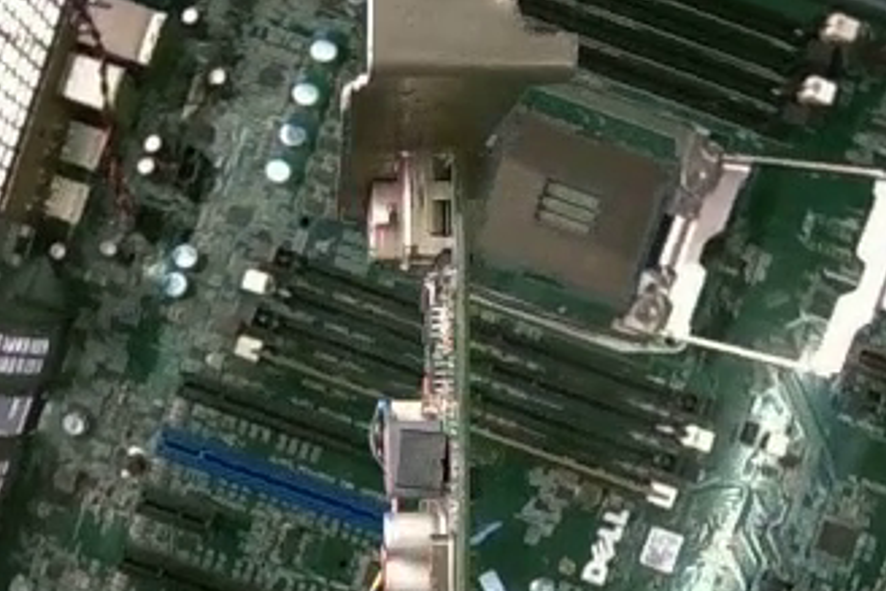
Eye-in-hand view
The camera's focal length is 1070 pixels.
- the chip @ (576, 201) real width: 0.06 meters.
